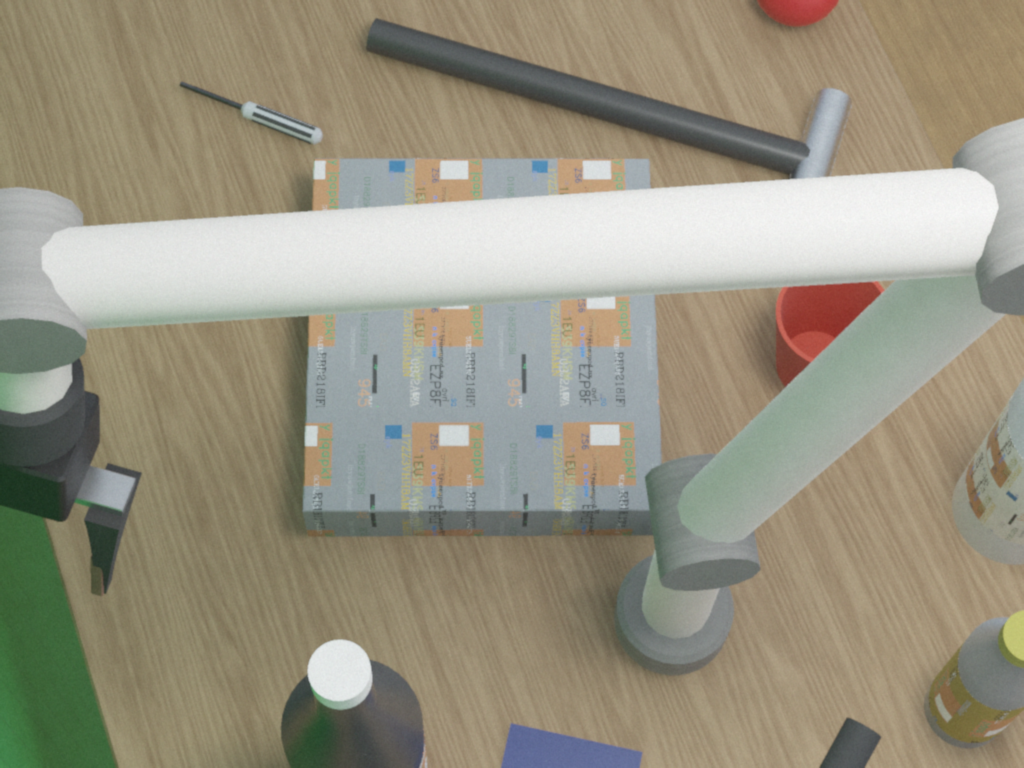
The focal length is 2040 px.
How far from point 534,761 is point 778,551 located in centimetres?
21.2

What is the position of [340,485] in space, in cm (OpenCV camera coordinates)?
(-10.8, 6.4, 128.4)

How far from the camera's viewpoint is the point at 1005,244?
0.794 m

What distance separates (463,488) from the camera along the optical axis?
4.216 feet

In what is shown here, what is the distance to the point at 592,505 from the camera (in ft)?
4.207

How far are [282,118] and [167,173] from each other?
89 millimetres

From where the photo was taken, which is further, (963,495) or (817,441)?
(963,495)

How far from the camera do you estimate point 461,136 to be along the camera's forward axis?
1442mm

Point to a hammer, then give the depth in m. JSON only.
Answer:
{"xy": [626, 103], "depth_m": 1.426}

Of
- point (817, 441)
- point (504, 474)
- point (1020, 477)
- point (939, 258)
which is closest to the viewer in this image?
point (939, 258)

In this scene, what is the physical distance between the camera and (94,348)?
4.503 feet

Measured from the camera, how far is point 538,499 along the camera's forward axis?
1283 mm

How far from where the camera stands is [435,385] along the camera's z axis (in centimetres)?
131.2

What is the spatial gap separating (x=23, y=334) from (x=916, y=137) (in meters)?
0.794

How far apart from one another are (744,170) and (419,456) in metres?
0.329

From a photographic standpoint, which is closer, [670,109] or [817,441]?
[817,441]

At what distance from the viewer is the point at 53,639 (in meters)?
1.742

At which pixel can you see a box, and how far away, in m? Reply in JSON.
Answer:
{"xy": [480, 385], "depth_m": 1.313}

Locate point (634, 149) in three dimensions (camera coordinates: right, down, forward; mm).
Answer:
(87, -166, 1441)
